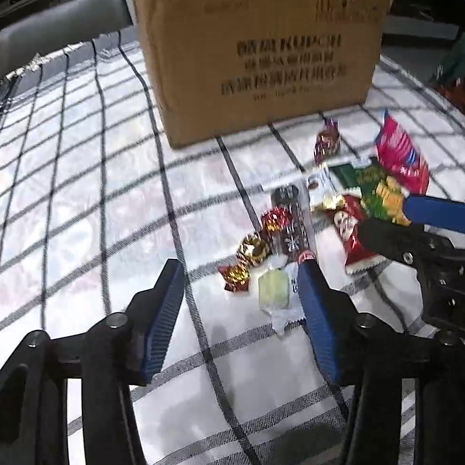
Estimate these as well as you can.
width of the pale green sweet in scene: 0.019 meters
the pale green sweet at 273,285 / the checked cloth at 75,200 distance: 0.186 meters
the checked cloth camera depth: 0.231 meters
